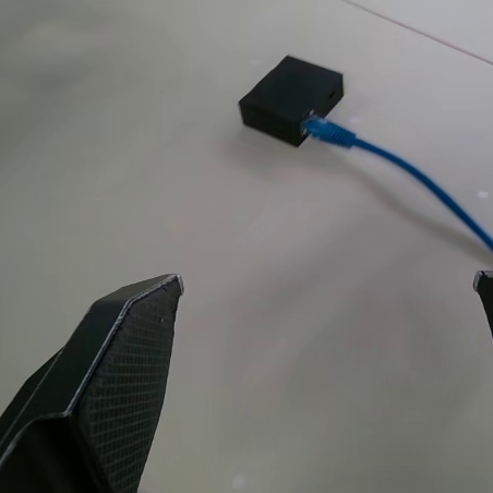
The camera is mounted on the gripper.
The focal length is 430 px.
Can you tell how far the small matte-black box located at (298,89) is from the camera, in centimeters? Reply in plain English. The small matte-black box located at (298,89) lies at roughly 26.0 cm from the camera.
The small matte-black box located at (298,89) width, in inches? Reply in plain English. The real-world width of the small matte-black box located at (298,89) is close to 2.2 in.
